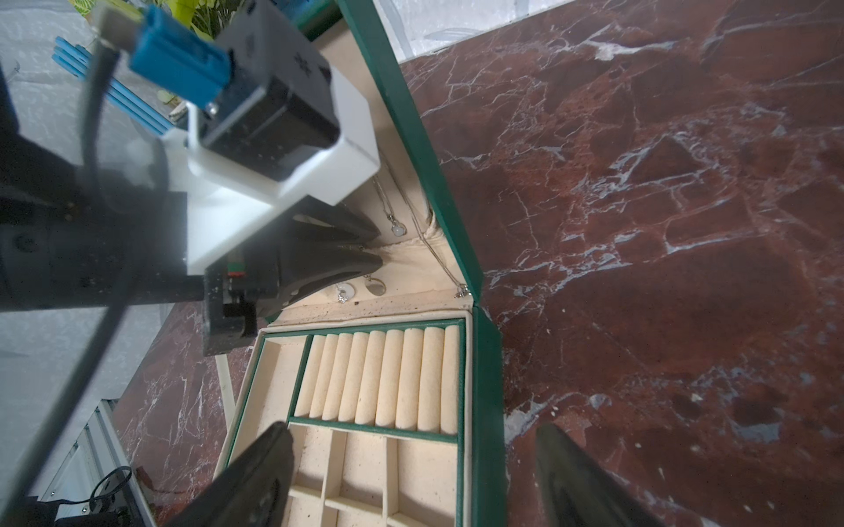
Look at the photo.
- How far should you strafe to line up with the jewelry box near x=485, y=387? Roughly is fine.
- right: 5 centimetres
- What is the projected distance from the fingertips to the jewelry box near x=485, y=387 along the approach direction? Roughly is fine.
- approximately 8 centimetres
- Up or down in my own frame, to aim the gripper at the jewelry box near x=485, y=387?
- down
